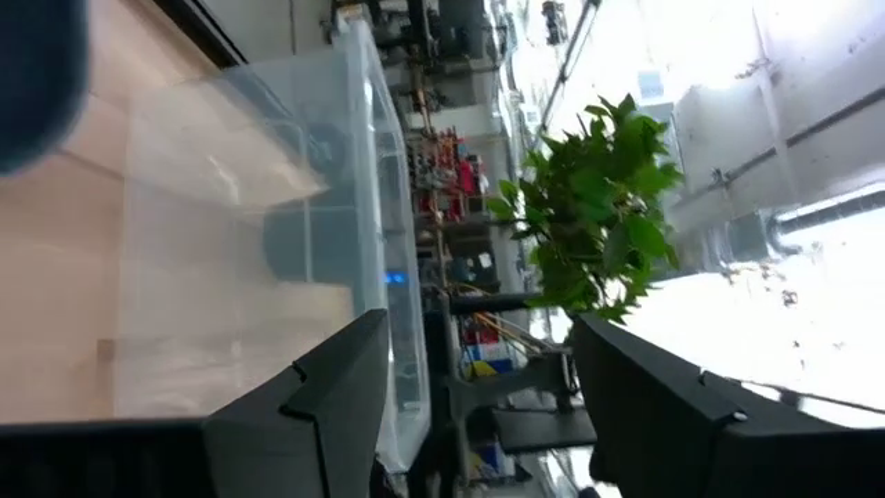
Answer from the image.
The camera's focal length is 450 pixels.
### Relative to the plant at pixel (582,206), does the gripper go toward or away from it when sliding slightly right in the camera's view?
toward

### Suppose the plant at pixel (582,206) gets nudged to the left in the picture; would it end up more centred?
yes

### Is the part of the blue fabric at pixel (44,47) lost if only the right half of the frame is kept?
yes

